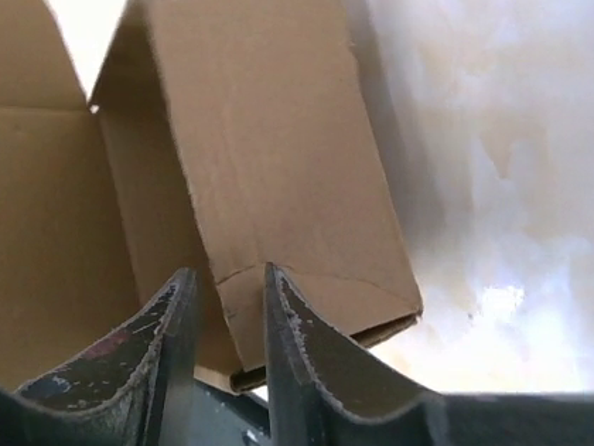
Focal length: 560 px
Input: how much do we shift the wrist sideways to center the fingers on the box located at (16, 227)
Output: left 7.4 cm
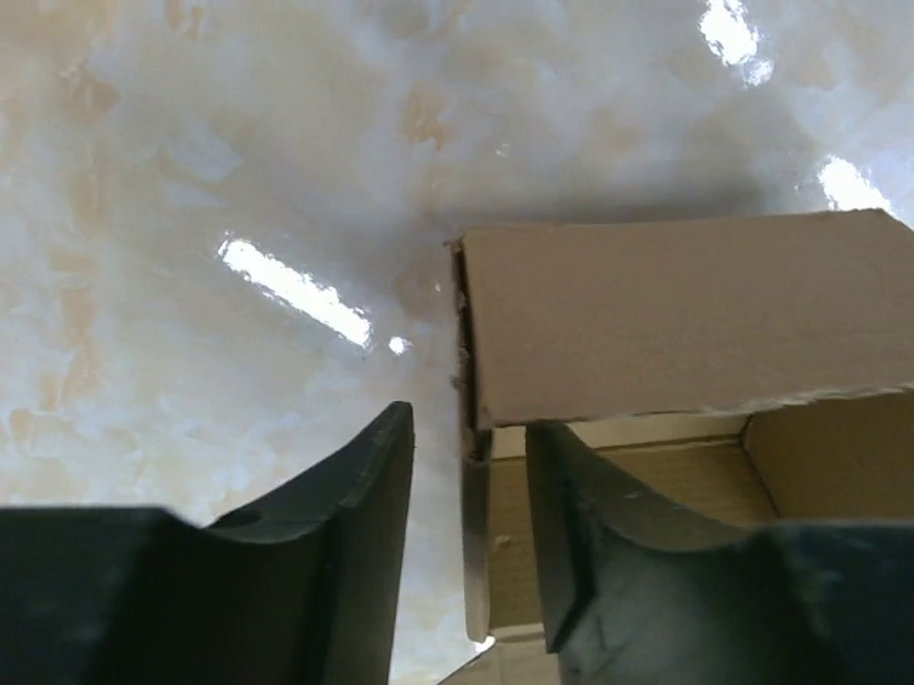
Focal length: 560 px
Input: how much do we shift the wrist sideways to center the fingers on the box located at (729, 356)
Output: right 4.8 cm
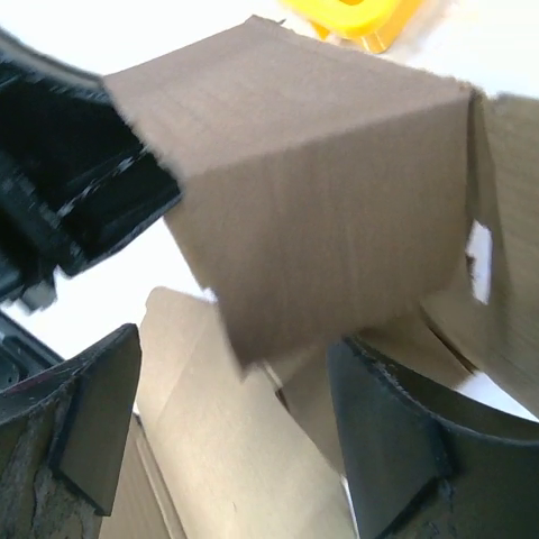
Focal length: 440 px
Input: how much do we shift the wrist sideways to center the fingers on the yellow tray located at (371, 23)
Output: right 6.8 cm
